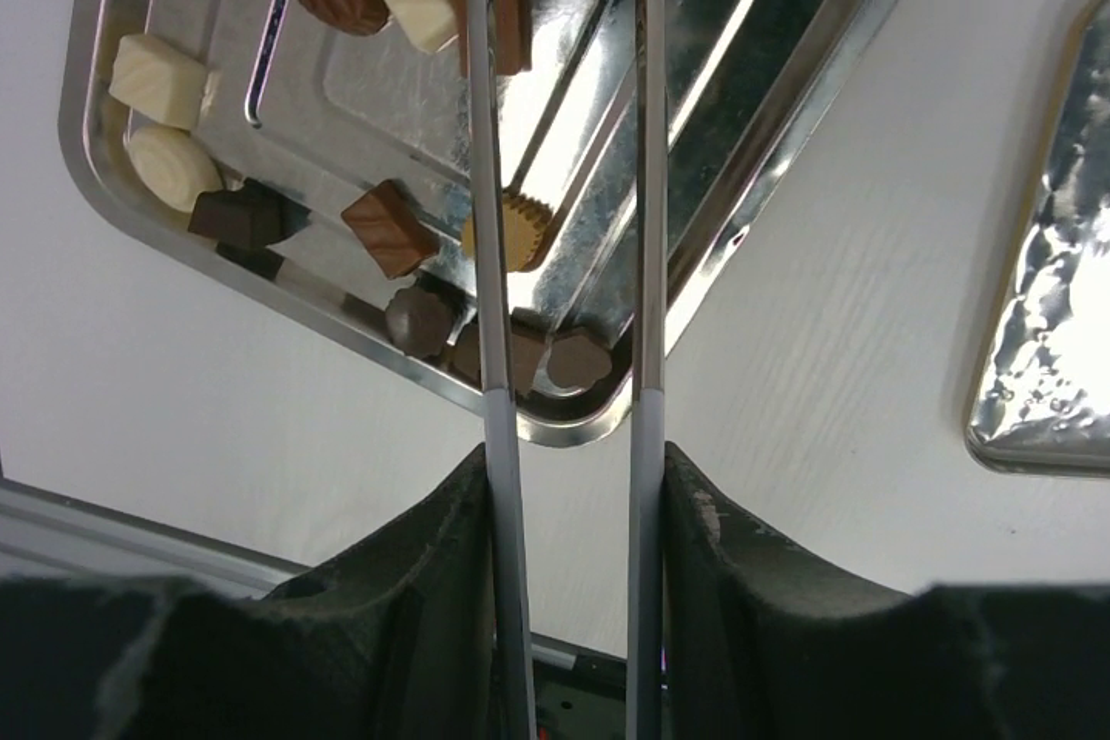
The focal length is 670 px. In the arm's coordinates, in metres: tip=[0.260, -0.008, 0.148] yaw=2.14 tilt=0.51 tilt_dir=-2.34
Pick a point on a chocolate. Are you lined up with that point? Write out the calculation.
Chocolate: at (401, 242)
Going straight down, the gripper lands at: (624, 293)
Gap right in the picture ≈ -0.086 m
Gap up in the picture ≈ 0.023 m
Picture right, in the arm's axes = (cos(yaw), sin(yaw)) = (cos(2.14), sin(2.14)) = (-0.539, 0.842)
Picture up, in the arm's axes = (-sin(yaw), cos(yaw)) = (-0.842, -0.539)
Move = gap right × picture right + gap up × picture up = -0.086 × (-0.539, 0.842) + 0.023 × (-0.842, -0.539) = (0.027, -0.085) m
Goal = tip + move = (0.260, -0.008) + (0.027, -0.085) = (0.287, -0.093) m
Distance to move = √(0.027² + (-0.085)²) = 0.089 m
Lined up (within 0.02 m)? 0.089 ≥ 0.02, so no
